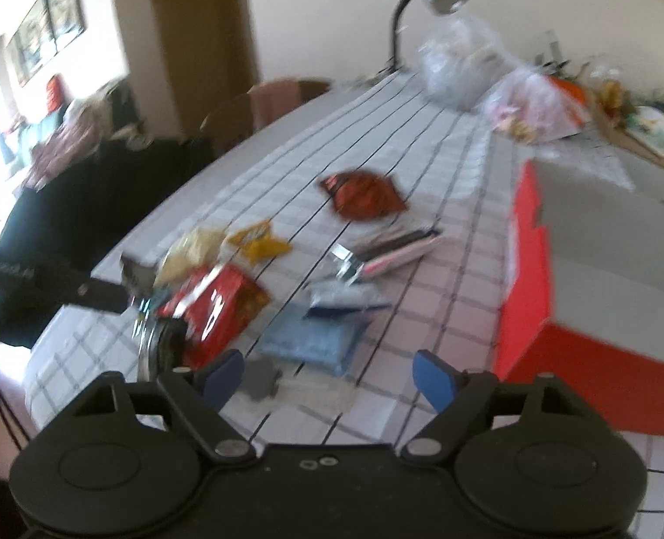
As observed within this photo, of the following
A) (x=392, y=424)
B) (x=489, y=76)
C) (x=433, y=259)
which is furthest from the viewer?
(x=489, y=76)

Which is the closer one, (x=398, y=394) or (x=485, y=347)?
(x=398, y=394)

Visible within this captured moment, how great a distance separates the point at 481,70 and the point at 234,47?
2.41m

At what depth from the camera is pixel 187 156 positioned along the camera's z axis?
0.77m

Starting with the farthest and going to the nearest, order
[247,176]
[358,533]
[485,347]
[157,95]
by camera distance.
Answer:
[157,95]
[247,176]
[485,347]
[358,533]

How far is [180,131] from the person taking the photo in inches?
78.23

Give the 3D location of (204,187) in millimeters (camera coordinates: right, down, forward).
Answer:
(-202, -131, 480)

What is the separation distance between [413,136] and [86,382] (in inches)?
24.45

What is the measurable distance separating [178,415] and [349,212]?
306mm

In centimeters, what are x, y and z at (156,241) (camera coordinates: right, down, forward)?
(-23.5, -3.9, 39.1)

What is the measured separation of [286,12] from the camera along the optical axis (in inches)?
37.91

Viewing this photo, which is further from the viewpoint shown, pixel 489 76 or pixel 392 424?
pixel 489 76

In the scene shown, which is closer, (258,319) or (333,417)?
(333,417)

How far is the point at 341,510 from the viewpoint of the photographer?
4.1 cm

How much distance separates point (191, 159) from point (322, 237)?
60.1cm

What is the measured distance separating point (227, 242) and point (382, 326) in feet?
0.62

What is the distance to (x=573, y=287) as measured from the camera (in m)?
0.28

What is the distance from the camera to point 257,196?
441 mm

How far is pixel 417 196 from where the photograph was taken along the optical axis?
0.41m

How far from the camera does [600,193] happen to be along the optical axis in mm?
244

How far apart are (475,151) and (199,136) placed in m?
0.67

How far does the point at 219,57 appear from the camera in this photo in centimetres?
205.4

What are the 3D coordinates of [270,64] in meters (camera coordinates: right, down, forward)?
(-0.257, -0.866, 1.156)
